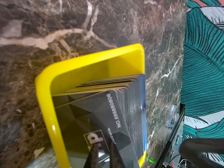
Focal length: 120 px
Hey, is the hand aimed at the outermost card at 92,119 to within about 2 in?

Yes

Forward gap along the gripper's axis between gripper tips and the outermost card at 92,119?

7 mm

